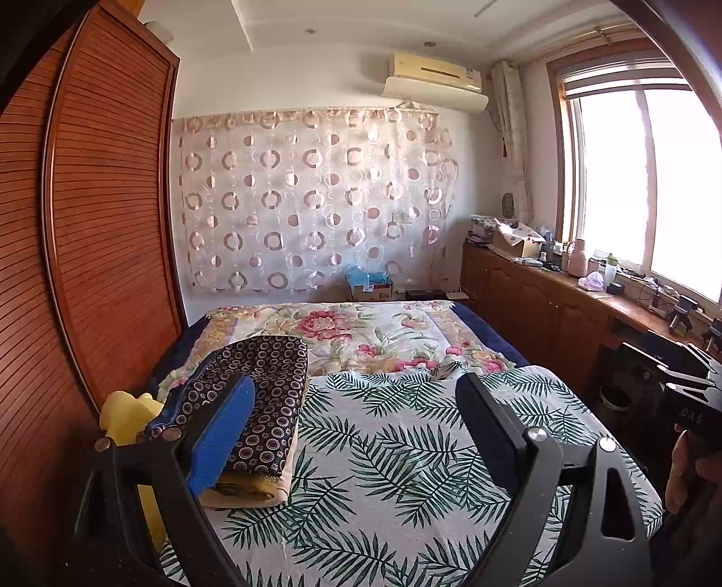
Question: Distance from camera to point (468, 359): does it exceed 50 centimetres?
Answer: Yes.

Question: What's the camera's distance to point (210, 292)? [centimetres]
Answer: Roughly 205.1 centimetres.

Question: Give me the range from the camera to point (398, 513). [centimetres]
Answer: Roughly 25.9 centimetres.

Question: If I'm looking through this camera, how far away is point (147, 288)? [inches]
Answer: Roughly 34.9 inches.

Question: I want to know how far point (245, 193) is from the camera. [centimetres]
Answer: Roughly 184.2 centimetres.

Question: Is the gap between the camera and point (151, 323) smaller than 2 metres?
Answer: Yes.

